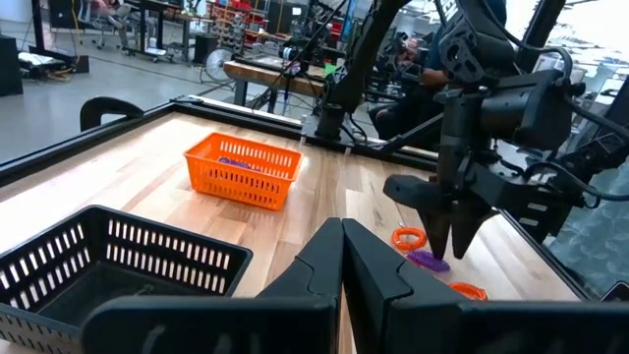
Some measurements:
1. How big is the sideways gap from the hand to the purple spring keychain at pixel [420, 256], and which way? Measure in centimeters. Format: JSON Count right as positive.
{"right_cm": 12.3}
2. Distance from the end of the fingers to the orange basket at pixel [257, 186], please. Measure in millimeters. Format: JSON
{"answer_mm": 333}
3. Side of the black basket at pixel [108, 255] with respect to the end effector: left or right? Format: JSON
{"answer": "left"}
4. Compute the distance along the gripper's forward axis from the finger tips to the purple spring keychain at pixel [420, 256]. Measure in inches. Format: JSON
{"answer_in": 10.1}
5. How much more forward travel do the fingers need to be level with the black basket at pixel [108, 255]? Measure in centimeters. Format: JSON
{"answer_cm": 15.4}
